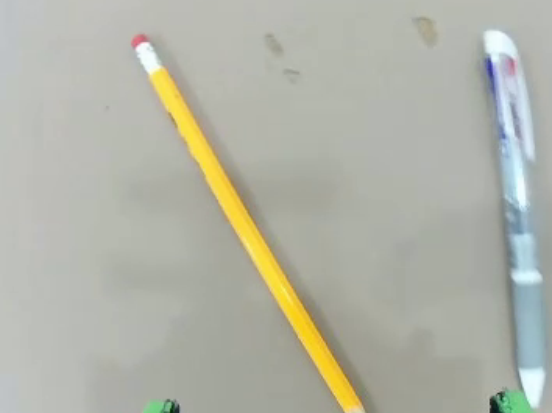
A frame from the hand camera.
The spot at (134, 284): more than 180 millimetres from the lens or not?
Yes
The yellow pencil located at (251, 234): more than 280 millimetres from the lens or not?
No
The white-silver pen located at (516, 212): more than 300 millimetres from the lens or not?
No
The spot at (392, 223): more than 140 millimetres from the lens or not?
Yes
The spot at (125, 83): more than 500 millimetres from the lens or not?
No
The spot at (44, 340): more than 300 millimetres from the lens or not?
No
